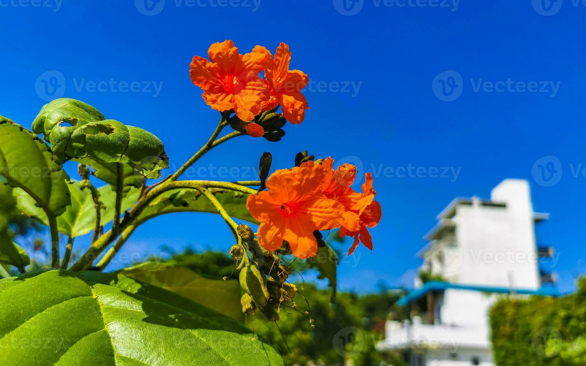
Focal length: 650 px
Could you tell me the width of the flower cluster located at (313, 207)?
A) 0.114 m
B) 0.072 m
B
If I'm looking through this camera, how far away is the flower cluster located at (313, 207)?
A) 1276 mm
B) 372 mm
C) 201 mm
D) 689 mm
B
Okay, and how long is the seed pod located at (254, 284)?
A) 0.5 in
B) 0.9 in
B
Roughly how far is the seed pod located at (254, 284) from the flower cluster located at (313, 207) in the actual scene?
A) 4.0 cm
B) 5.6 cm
B
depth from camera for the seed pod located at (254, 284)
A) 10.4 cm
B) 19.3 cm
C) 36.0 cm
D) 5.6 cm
C
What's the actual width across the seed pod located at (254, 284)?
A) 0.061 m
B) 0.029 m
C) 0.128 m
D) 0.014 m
D
